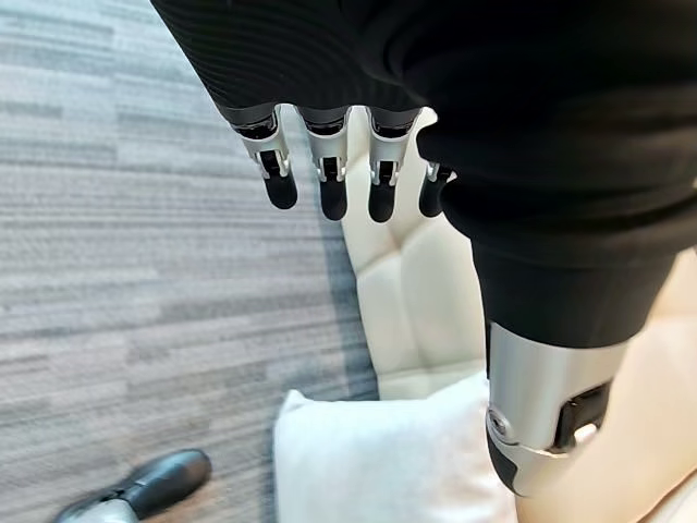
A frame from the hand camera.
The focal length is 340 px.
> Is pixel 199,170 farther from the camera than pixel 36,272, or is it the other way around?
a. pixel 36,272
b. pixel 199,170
b
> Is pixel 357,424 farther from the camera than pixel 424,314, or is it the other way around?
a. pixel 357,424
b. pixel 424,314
b
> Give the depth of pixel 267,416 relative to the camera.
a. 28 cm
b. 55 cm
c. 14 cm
b
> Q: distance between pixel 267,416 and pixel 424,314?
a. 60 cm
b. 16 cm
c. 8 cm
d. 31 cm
d
